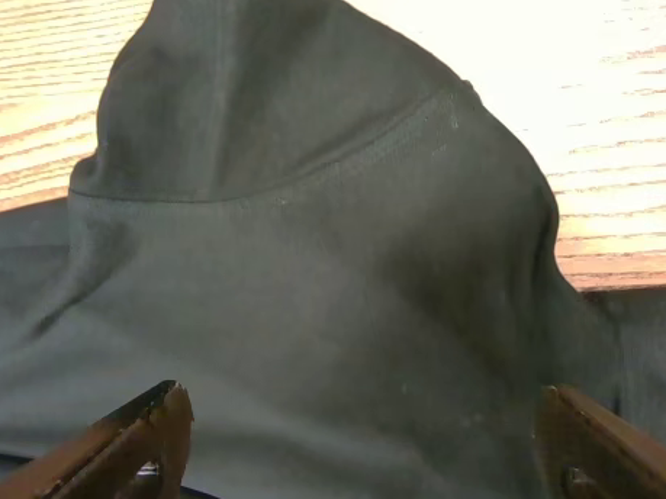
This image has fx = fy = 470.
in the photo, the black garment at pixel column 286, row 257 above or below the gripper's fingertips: above
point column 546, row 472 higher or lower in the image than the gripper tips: lower
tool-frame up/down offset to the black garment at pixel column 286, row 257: down by 40 mm
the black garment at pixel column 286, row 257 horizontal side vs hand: left
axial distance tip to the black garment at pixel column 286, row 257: 145 mm
